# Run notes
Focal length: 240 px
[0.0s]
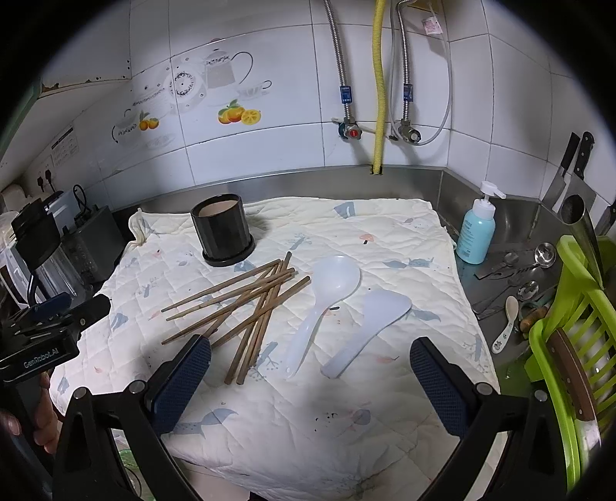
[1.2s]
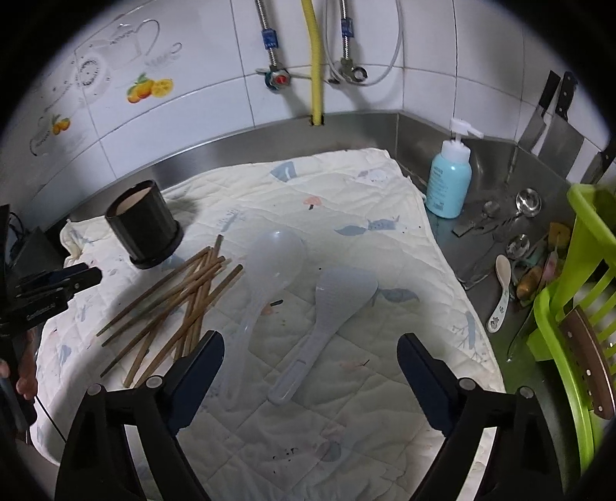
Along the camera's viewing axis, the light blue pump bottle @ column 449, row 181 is 0.280 meters out.
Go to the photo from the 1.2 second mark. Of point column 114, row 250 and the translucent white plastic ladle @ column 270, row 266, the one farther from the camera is point column 114, row 250.
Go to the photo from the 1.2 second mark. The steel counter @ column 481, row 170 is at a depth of 0.330 meters.
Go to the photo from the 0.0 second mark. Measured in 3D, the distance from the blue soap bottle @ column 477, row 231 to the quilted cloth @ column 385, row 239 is 0.187 meters.
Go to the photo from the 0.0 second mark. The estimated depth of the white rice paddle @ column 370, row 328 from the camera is 0.284 meters.
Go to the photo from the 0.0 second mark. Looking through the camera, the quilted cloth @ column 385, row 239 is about 0.452 meters away.
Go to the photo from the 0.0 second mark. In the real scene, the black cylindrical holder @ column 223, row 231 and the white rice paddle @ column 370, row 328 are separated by 0.282 meters, point to point.
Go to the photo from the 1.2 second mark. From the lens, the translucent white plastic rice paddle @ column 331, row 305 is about 0.236 meters away.
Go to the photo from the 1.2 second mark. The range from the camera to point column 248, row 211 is 0.371 meters.
